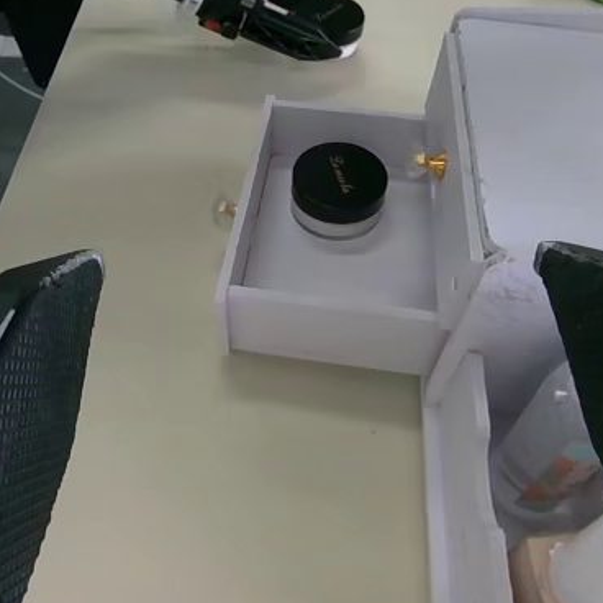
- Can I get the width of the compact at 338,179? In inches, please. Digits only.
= 1.8
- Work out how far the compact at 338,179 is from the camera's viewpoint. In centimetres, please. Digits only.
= 32.6
